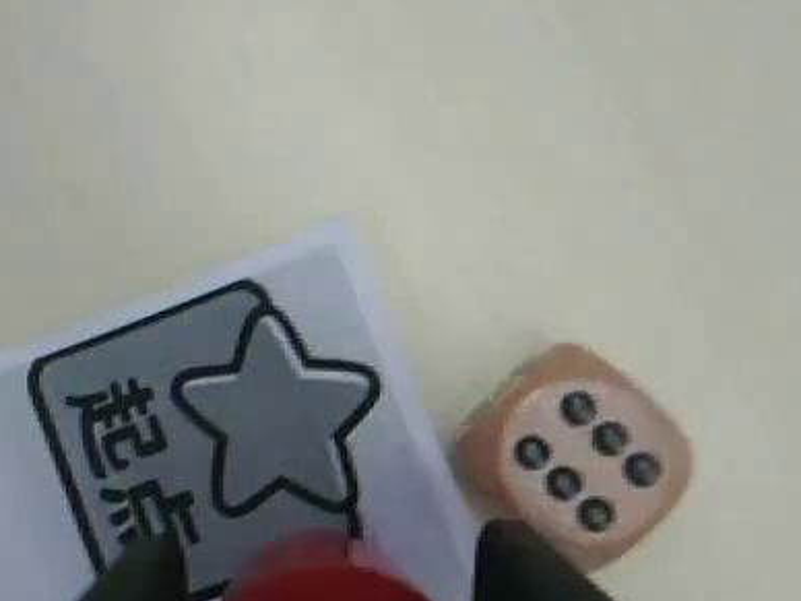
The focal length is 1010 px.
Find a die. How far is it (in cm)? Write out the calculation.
Pixel: (577, 455)
Edges: (503, 382), (651, 529)
Span in the image = sqrt((651 - 503)^2 + (529 - 382)^2) = 209 px
True span: about 3.1 cm
Distance from the camera = focal length * true span / span in the image = 1010 * 3.1 / 209 = 15.0 cm
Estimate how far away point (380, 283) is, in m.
0.190
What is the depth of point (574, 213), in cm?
18.8
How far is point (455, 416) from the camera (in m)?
0.187
